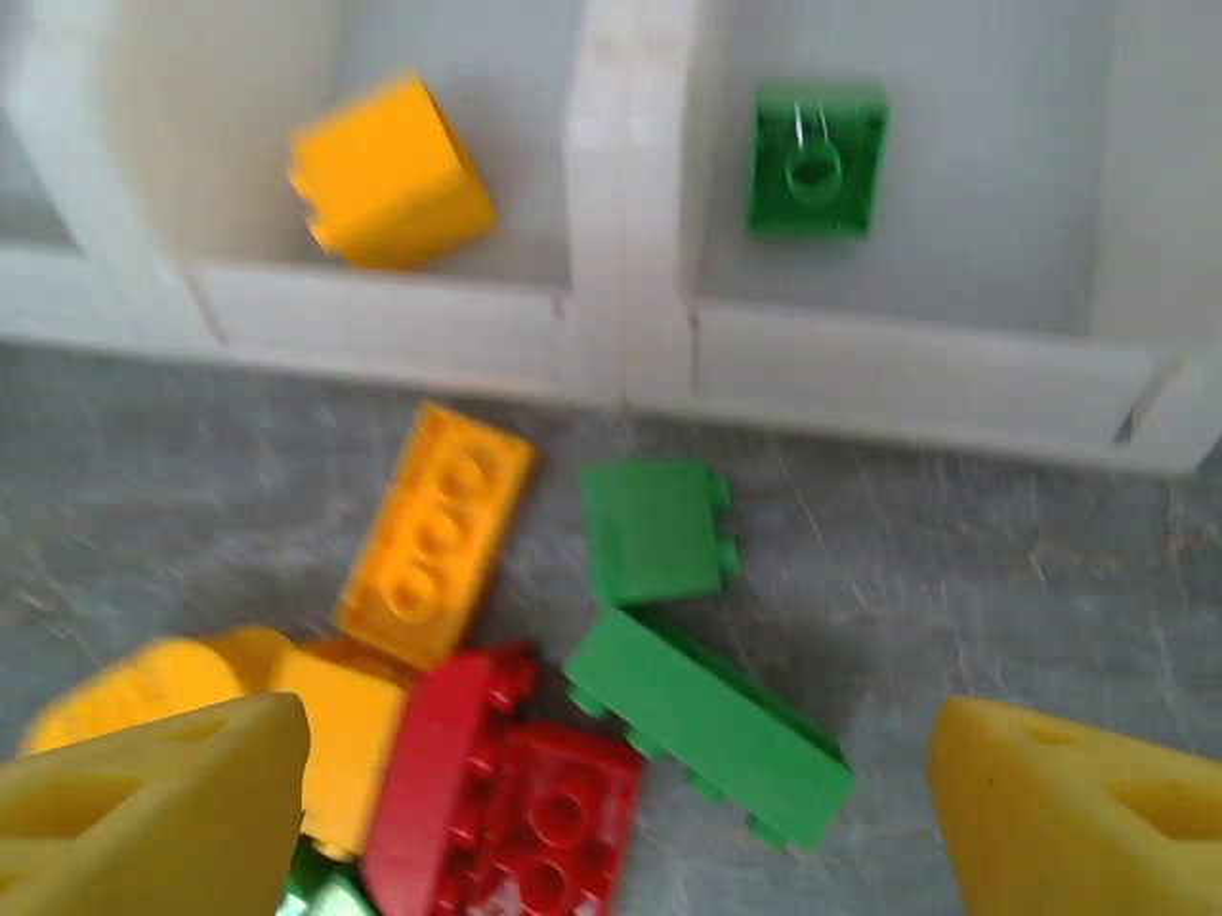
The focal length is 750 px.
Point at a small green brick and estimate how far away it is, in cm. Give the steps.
Location: (655, 544)
Opposite edges: (650, 460), (668, 600)
Size in the image = √((668 − 650)² + (600 − 460)²) = 141 px
Real size ≈ 3.3 cm
Depth = focal length × real size / size in the image = 750 × 3.3 / 141 = 17.6 cm
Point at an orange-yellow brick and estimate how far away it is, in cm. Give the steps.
Location: (422, 573)
Opposite edges: (387, 653), (482, 426)
Size in the image = √((482 − 387)² + (653 − 426)²) = 246 px
Real size ≈ 6.3 cm
Depth = focal length × real size / size in the image = 750 × 6.3 / 246 = 19.2 cm
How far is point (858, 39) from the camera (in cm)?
20.4
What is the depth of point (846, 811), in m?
0.182
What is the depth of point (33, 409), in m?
0.234
